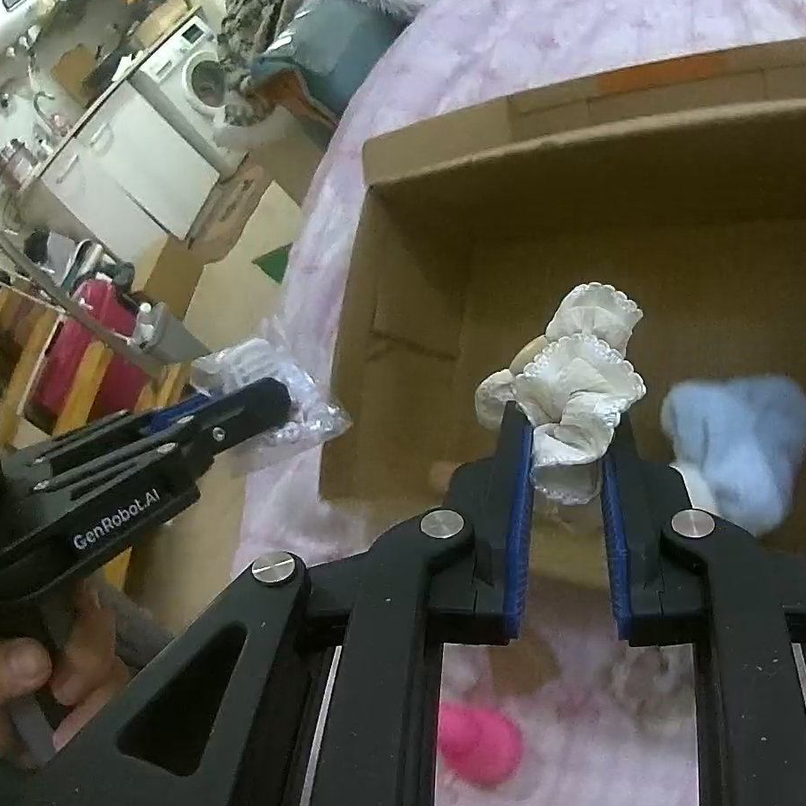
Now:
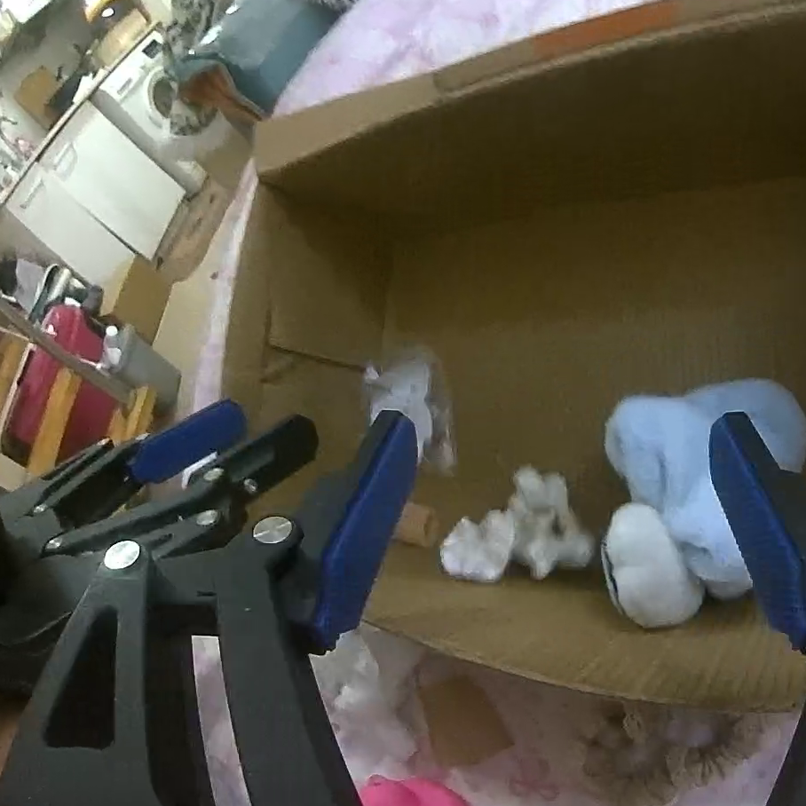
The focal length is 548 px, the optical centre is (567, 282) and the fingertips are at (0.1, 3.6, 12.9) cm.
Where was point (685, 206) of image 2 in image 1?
[726, 235]
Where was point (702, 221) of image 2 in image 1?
[740, 248]
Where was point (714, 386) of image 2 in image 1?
[745, 378]
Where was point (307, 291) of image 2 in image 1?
[404, 285]
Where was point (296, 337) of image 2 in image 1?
[395, 324]
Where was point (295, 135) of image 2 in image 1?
[397, 152]
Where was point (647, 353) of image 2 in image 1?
[693, 349]
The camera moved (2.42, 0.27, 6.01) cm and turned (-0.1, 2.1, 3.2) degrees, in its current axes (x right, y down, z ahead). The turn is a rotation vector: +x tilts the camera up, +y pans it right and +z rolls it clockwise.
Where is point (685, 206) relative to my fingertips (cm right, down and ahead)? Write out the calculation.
Same point in image 1: (726, 235)
Lens distortion: small
Without the rotation = (726, 235) rotated by (0.1, -2.1, -3.2) degrees = (702, 226)
Shift in y = 226 − 206 = 20 px
Pixels from centre = 226 − 282 = -56 px
Depth = (focal length × move down − pixels from centre × move ahead) ÷ shift = (548 × 0.27 − (-56) × 6.01) ÷ 20 = (147.96 − (-336.56)) ÷ 20 = 484.52 ÷ 20 = 24.2 cm
Right of the camera ≈ 5.3 cm
Down from the camera ≈ -3.5 cm
Offset = (right, down, depth) − fingertips = (5.3, -3.5, 24.2) − (0.1, 3.6, 12.9) = (5.2, -7.1, 11.3) cm
If I closed now, would that point be between the fingertips? no
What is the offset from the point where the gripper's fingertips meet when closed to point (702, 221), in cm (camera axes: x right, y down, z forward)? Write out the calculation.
Same point in image 1: (740, 248)
Lens distortion: small
Without the rotation = (740, 248) rotated by (0.1, -2.1, -3.2) degrees = (716, 238)
Shift in y = 238 − 221 = 17 px
Pixels from centre = 238 − 282 = -44 px
Depth = (focal length × move down − pixels from centre × move ahead) ÷ shift = (548 × 0.27 − (-44) × 6.01) ÷ 17 = (147.96 − (-264.44)) ÷ 17 = 412.4 ÷ 17 = 24.3 cm
Right of the camera ≈ 6.1 cm
Down from the camera ≈ -2.8 cm
Offset = (right, down, depth) − fingertips = (6.1, -2.8, 24.3) − (0.1, 3.6, 12.9) = (6.0, -6.4, 11.4) cm
If I closed now, would that point be between the fingertips? no
